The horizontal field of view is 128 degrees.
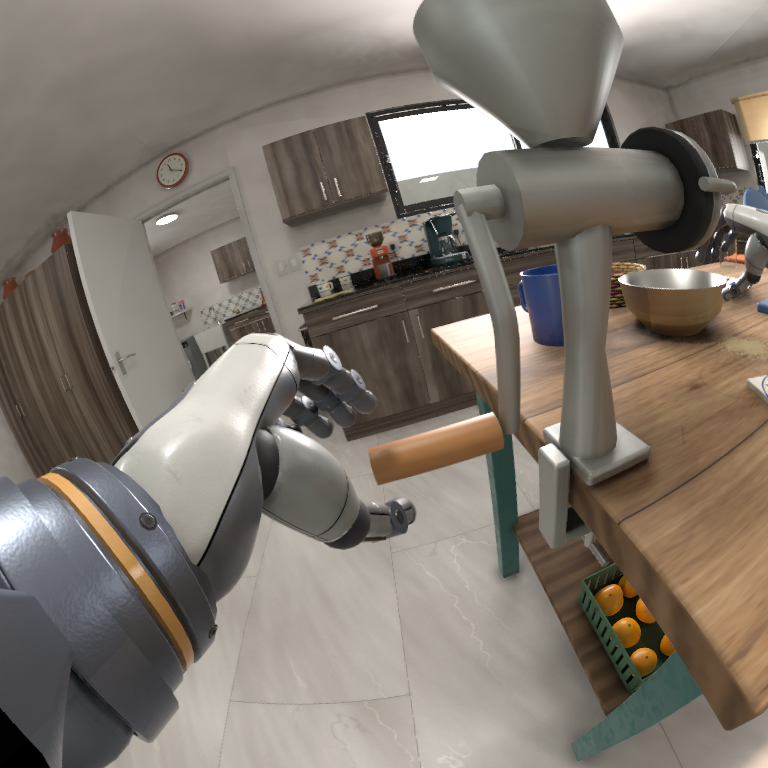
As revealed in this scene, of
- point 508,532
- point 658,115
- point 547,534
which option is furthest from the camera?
point 658,115

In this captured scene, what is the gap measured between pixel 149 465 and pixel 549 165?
0.22 m

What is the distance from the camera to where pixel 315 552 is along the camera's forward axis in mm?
1340

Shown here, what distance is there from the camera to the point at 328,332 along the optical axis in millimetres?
1936

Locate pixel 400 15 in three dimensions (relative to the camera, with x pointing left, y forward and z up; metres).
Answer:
(-0.094, 1.136, 2.104)

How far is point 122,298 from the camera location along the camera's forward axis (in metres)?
1.77

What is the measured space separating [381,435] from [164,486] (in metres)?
2.13

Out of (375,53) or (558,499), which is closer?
(558,499)

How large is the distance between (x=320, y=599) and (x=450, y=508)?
662mm

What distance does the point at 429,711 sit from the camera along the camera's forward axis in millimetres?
618

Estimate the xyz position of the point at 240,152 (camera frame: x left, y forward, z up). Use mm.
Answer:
(1073, 2000, 1732)

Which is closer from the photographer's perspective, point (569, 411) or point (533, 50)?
point (533, 50)

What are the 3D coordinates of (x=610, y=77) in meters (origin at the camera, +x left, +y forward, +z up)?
(-0.139, 0.115, 0.188)

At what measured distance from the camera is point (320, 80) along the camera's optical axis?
5.737 ft

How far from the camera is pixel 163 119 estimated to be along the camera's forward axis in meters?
1.47

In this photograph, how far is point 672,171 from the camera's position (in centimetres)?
14.4

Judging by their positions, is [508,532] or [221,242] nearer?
[508,532]

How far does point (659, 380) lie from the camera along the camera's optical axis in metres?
0.30

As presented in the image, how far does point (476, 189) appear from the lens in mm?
171

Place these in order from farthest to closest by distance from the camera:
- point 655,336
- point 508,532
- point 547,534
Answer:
point 508,532 → point 655,336 → point 547,534

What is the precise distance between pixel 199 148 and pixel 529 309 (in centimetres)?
278.0

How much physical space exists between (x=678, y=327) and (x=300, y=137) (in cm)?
226.1

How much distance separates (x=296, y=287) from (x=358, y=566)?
1934 mm
